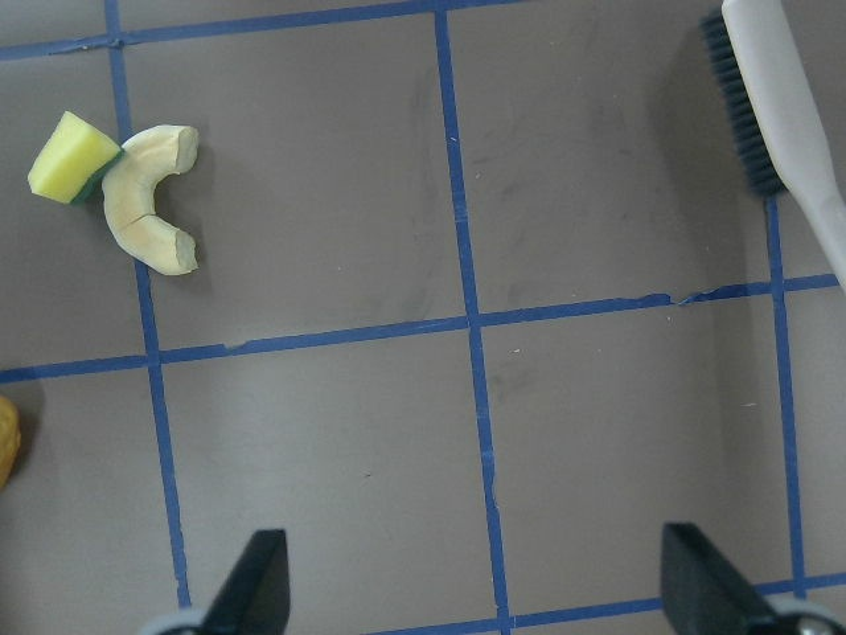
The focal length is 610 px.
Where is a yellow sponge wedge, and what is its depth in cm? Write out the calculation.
Position in the image: (73, 158)
Edges: (52, 199), (96, 128)
Size in the image = √((96 - 52)² + (199 - 128)²) = 84 px
Physical size ≈ 5.9 cm
Distance = focal length × physical size / size in the image = 610 × 5.9 / 84 = 42.8 cm
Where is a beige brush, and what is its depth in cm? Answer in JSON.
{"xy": [780, 107], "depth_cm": 41.2}
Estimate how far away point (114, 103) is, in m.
0.458
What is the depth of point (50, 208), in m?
0.461
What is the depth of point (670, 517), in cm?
48.2
